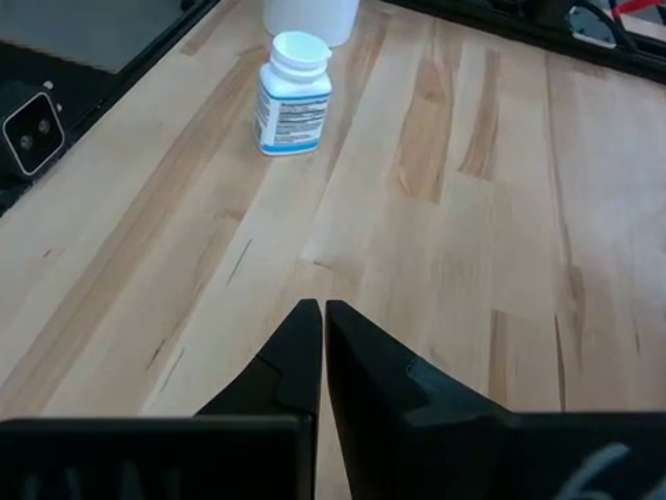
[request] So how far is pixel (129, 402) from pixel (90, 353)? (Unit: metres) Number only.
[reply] 0.04
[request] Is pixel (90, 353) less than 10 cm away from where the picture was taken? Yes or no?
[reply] no
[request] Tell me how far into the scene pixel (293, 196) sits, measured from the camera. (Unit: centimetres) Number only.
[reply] 34
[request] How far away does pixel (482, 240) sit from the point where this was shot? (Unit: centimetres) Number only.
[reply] 36
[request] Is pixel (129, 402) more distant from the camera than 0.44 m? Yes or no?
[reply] no
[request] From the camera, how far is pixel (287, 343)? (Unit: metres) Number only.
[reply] 0.08
